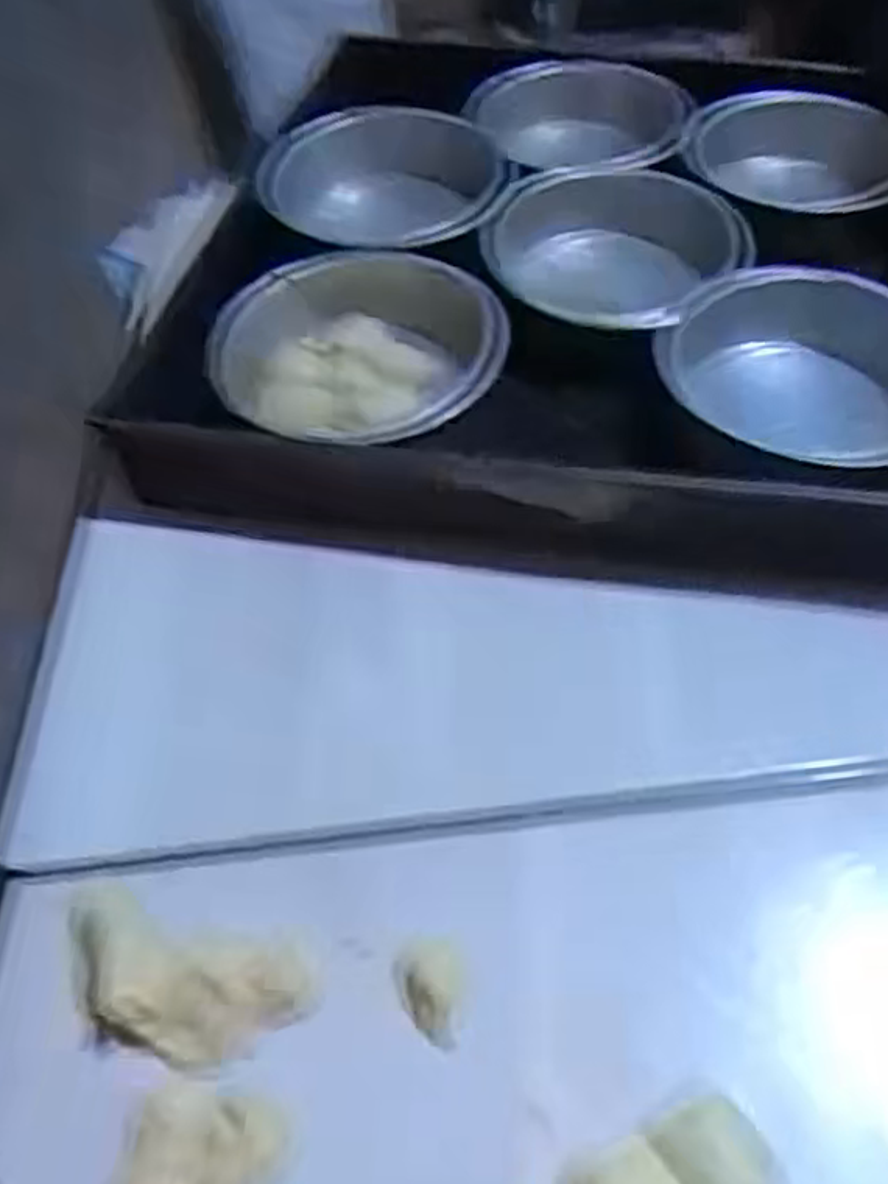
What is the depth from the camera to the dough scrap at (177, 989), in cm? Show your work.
Opposite edges: (69, 921), (315, 999)
True span parallel to the image plane ≈ 9.7 cm
Apparent span = √((315 − 69)² + (999 − 921)²) = 258 px
Focal length ≈ 1020 px
Distance from the camera = focal length × true span / apparent span = 1020 × 9.7 / 258 = 38.3 cm
